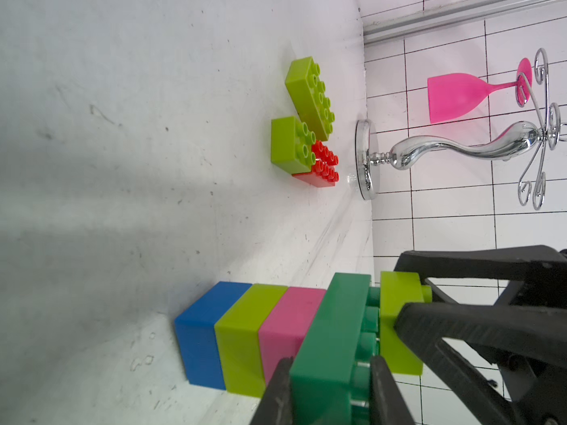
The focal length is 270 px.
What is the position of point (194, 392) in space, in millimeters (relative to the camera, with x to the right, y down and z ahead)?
(-38, 76, 130)

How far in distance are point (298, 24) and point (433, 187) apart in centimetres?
45.8

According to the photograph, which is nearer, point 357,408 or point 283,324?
point 357,408

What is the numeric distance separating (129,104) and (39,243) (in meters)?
0.05

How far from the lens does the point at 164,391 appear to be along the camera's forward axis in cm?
11.7

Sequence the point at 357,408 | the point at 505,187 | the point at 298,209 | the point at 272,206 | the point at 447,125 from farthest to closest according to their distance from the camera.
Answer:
the point at 447,125 → the point at 505,187 → the point at 298,209 → the point at 272,206 → the point at 357,408

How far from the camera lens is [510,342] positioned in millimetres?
84

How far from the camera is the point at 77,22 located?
0.310ft

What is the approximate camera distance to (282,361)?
9.1cm

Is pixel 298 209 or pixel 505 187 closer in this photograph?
pixel 298 209

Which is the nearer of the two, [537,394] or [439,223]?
[537,394]

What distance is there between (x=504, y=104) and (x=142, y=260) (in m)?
0.67

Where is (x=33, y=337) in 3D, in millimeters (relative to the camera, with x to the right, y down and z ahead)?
(-64, 31, 83)

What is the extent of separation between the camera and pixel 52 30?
0.09m

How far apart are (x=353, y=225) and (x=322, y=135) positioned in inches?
8.47

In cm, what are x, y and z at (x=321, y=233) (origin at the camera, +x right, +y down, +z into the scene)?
(4.4, 2.2, 29.4)

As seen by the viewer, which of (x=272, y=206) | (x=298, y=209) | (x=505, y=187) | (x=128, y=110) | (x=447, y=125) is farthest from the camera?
(x=447, y=125)

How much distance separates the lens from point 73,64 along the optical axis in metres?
0.09

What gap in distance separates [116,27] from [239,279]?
116 mm

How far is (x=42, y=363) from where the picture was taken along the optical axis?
0.09 m

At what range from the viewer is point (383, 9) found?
551 mm

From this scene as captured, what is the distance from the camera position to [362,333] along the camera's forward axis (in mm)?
99

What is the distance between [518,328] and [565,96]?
0.65 metres
